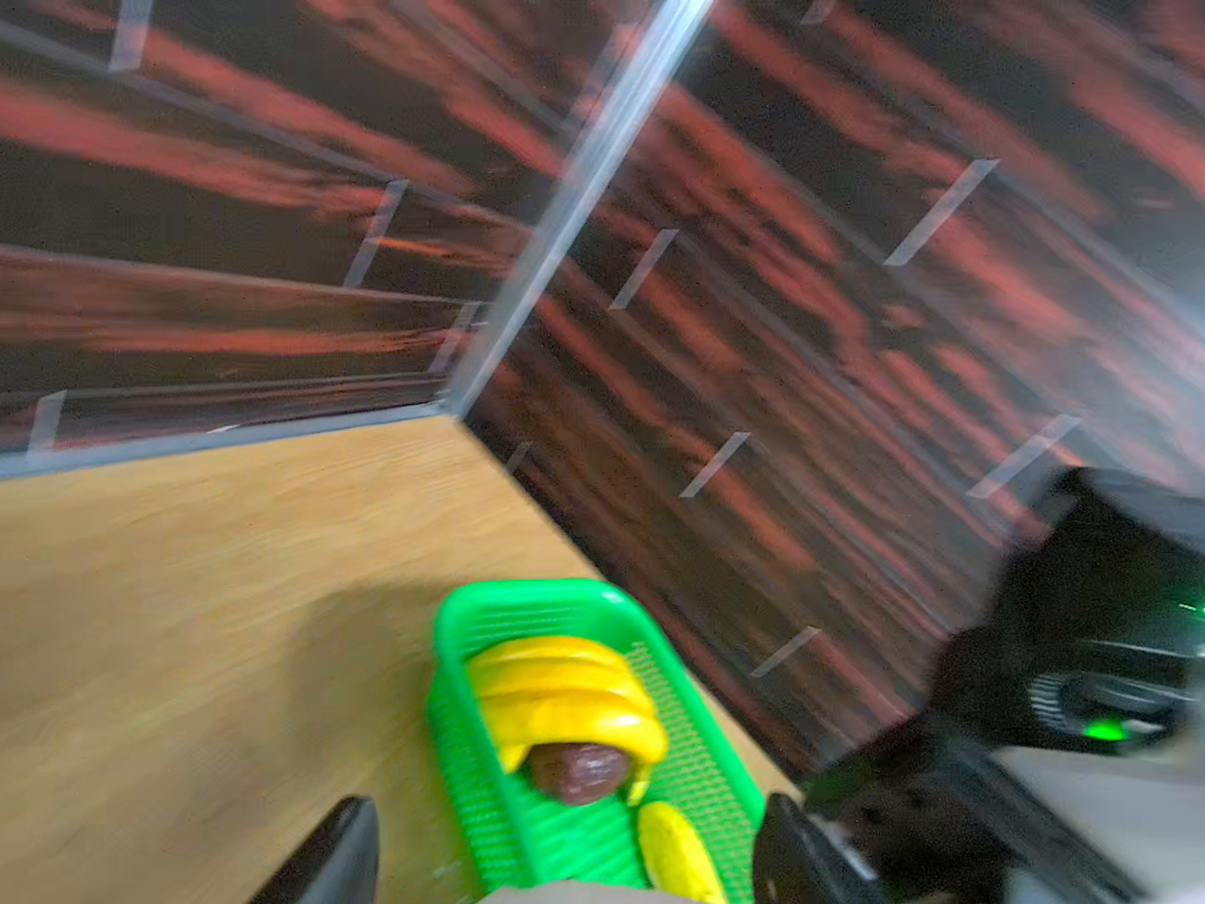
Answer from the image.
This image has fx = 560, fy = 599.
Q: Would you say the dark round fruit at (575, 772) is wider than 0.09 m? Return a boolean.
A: False
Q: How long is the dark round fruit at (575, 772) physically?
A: 8.1 cm.
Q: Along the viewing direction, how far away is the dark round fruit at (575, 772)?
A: 43.8 cm.
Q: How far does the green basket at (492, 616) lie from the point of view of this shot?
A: 48.1 cm.
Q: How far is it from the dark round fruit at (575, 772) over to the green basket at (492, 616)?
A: 13.4 cm.
